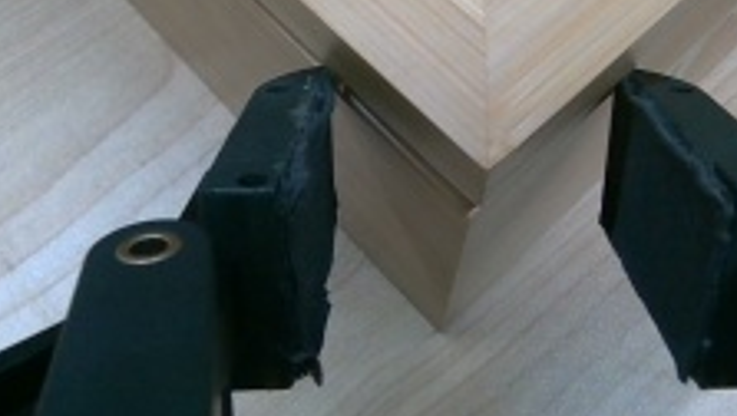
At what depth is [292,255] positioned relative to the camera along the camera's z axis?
3.14 inches

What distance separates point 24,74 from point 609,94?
15.4 cm

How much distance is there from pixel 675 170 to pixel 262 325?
0.05 metres

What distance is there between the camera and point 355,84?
9.5 cm

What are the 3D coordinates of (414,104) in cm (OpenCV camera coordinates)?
(0.6, -1.2, 8.4)

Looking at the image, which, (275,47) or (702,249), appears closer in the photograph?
(702,249)

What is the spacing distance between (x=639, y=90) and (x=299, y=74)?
0.05 m

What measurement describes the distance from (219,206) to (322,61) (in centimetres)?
3.1

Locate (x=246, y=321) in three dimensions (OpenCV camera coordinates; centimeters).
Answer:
(-1.4, 1.3, 8.4)

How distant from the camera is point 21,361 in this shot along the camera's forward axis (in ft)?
0.23

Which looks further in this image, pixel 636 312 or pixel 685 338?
pixel 636 312

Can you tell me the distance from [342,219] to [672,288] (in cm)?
9.0

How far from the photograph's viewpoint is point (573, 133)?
3.91 inches

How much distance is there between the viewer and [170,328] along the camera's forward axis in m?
0.07

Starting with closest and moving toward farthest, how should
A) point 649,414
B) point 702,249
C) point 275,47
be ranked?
point 702,249 → point 275,47 → point 649,414

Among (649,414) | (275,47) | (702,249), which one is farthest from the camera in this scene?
(649,414)

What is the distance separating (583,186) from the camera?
159mm

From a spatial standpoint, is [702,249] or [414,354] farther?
[414,354]

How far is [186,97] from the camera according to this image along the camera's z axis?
18.5 cm

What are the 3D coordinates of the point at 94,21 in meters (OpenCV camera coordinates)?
(-0.073, -0.050, 0.194)

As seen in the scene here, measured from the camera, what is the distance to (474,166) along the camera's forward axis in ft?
0.27

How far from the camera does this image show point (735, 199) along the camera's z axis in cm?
7.2
